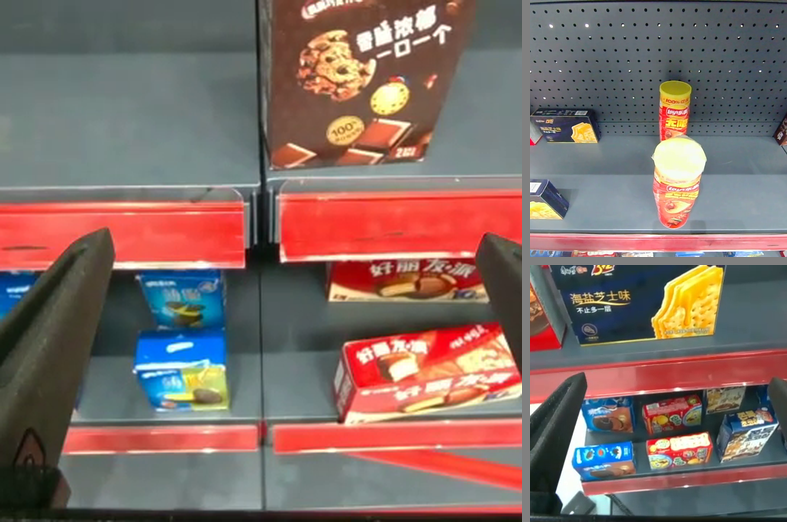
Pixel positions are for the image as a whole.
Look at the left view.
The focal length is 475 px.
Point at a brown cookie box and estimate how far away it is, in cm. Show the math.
Position in the image: (361, 73)
Endpoints: (263, 84), (448, 84)
Span in the image = 448 - 263 = 185 px
True span ~ 9.3 cm
Distance from the camera = focal length * true span / span in the image = 475 * 9.3 / 185 = 23.9 cm
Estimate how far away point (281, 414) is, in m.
0.596
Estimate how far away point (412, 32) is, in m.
0.212
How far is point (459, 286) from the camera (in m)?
0.662
